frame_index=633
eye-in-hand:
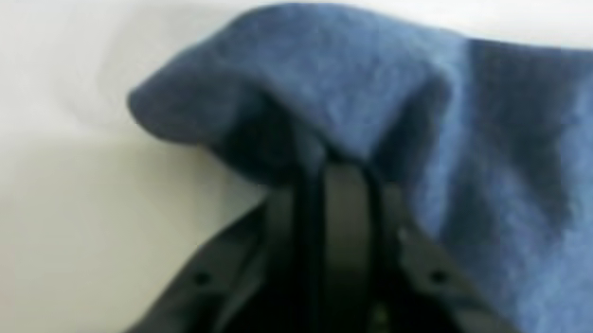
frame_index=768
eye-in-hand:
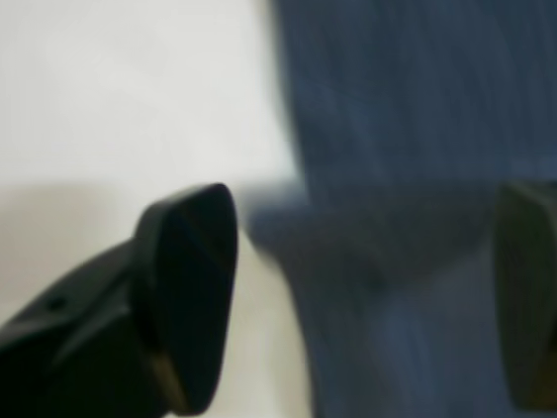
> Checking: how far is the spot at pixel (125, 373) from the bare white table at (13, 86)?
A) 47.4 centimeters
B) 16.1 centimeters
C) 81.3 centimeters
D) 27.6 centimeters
B
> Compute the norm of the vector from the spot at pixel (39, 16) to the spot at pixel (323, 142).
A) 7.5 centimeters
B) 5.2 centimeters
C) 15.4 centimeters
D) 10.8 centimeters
D
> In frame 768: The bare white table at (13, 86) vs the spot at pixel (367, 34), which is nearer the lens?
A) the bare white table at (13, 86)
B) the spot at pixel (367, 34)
B
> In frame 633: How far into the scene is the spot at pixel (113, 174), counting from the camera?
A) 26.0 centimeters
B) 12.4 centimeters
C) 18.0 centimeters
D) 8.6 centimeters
B
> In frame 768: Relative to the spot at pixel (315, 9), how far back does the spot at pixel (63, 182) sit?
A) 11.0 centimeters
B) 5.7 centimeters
B
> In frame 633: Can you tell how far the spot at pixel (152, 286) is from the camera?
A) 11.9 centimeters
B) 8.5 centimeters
A
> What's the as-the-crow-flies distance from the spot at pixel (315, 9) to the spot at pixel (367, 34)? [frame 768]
1.7 centimeters.
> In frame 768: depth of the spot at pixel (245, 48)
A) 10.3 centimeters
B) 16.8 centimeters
B
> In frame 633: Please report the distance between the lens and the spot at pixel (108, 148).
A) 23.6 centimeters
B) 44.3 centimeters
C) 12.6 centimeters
C
